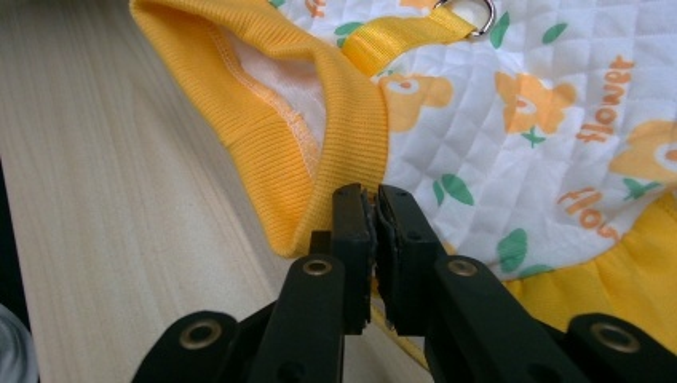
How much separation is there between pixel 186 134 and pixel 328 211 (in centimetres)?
9.6

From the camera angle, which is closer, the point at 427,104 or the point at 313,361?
the point at 313,361

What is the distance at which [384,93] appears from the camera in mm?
97

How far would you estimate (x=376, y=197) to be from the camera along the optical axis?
9.3cm

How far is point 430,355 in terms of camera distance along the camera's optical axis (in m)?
0.07

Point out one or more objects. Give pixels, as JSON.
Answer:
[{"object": "metal ring", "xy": [467, 15]}, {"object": "yellow ribbed collar", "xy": [320, 136]}]

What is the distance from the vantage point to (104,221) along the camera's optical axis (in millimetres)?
141

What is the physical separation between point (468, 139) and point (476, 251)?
31 mm

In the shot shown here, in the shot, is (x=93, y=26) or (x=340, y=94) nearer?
(x=340, y=94)

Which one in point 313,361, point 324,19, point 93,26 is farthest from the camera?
point 93,26

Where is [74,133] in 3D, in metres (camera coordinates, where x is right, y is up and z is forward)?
(-0.124, 0.027, 0.162)

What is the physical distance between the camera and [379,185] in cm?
9.2

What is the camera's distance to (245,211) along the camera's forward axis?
5.34 inches

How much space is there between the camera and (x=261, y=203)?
3.78 inches

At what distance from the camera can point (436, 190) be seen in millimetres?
95

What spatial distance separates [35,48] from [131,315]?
168 mm

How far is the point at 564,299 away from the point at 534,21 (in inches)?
4.26

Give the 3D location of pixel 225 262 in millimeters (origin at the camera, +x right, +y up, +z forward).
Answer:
(-41, -26, 128)
